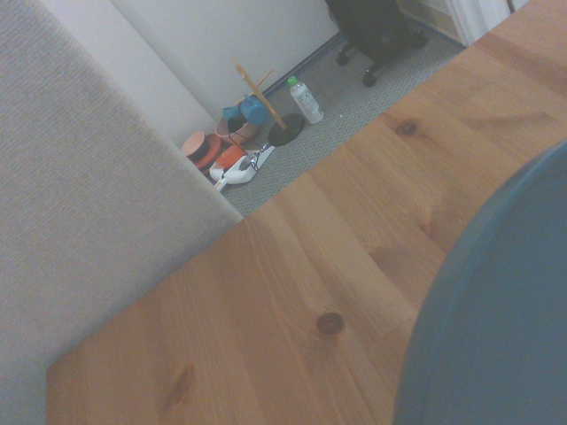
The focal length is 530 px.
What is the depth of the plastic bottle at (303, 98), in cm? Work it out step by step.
True span ≈ 21.9 cm
Edge pixels: (290, 77), (318, 121)
Span in pixels = √((318 - 290)² + (121 - 77)²) = 52 px
Depth = focal length × true span / span in pixels = 530 × 21.9 / 52 = 223.2 cm
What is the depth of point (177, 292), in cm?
57.5
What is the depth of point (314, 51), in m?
2.64
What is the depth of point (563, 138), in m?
0.43
